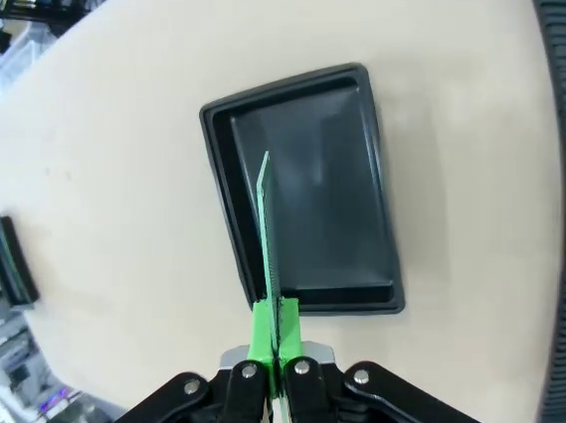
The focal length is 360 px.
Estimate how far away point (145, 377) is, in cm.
47.3
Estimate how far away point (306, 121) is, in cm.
27.6
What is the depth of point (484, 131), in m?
0.231
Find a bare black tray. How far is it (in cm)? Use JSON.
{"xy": [324, 195], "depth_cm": 28.9}
